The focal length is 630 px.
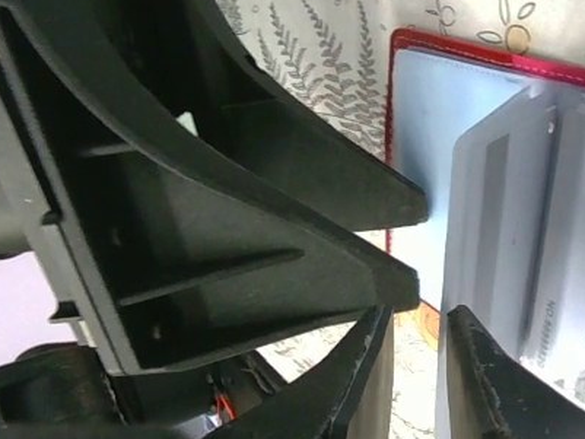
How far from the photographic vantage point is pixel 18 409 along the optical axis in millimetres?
423

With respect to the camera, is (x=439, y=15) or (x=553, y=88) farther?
(x=439, y=15)

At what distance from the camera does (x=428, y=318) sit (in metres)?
0.255

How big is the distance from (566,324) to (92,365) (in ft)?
1.148

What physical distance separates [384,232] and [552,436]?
19.1 centimetres

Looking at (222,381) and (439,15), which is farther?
(222,381)

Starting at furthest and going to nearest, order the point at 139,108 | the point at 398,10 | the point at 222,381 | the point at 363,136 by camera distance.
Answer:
the point at 222,381 → the point at 363,136 → the point at 398,10 → the point at 139,108

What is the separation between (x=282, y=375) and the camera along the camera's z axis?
40.9 cm

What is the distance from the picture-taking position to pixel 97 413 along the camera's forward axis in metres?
0.432

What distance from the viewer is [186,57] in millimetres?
223

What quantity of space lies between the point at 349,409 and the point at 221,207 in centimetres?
9.4

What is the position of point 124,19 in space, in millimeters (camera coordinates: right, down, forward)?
(-49, -60, 205)

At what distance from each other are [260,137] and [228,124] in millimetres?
12

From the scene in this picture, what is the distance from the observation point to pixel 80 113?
165mm

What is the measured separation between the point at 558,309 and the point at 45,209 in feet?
0.473

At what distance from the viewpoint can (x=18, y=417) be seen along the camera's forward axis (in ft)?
1.383

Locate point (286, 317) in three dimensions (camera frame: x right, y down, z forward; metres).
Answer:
(-0.001, 0.028, 0.183)

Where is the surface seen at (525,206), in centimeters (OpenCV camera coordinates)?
(6.9, -0.4, 17.8)

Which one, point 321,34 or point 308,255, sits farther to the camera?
point 321,34

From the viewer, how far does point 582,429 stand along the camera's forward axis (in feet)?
0.227

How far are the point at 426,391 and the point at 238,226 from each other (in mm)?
141

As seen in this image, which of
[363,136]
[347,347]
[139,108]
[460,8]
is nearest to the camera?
[347,347]

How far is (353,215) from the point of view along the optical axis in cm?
23.0
